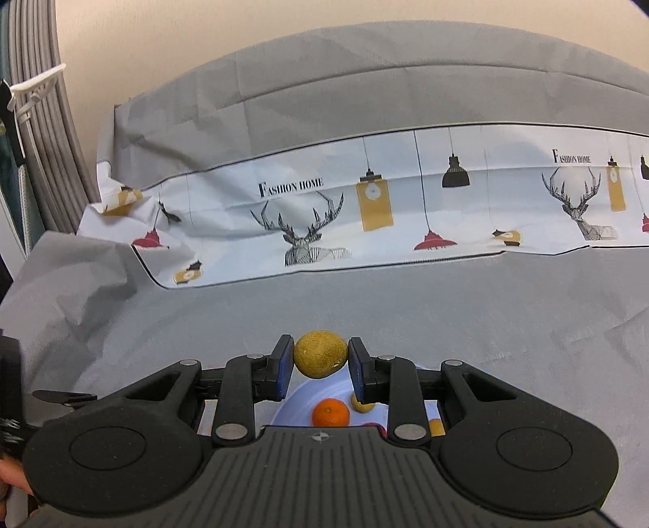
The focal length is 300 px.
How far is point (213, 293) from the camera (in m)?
0.523
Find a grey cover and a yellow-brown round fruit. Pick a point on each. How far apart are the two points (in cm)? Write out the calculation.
Grey cover: at (557, 327), depth ~ 31.3 cm
Yellow-brown round fruit: at (321, 351), depth ~ 13.1 cm
Offset in the image plane ~ 32.0 cm
Depth offset = 31.3 - 13.1 = 18.2 cm
Straight-line distance = sqrt(offset in the image plane**2 + depth offset**2) = sqrt(32.0**2 + 18.2**2) = 36.8 cm
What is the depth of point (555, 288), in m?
0.366
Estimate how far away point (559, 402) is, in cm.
23.3
